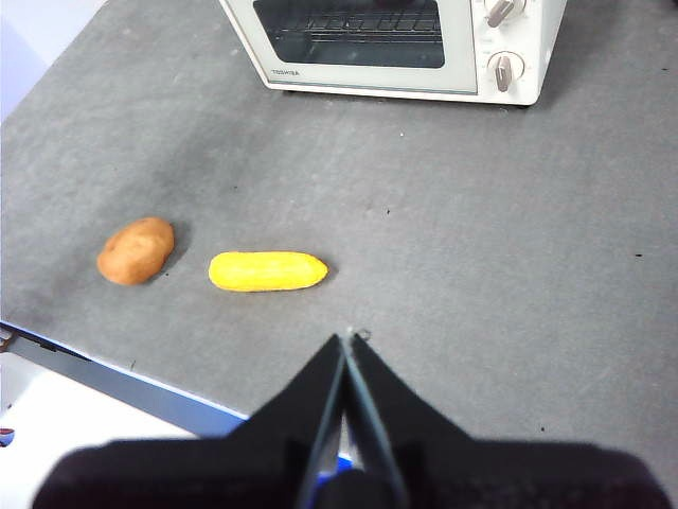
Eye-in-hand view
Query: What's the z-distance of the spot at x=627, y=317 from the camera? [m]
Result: 0.417m
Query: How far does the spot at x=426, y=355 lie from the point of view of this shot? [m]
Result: 0.449m
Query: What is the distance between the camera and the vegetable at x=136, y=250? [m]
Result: 0.551m
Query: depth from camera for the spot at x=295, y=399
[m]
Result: 0.092m
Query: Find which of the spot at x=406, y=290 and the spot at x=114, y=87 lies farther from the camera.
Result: The spot at x=114, y=87
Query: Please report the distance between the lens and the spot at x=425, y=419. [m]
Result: 0.086m
